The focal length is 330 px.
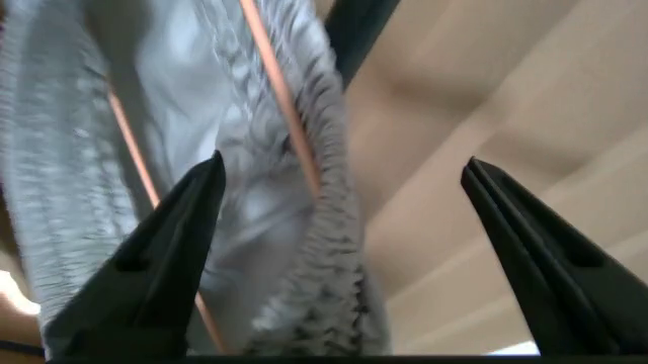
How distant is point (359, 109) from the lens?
345 mm

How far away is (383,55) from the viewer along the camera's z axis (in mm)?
297
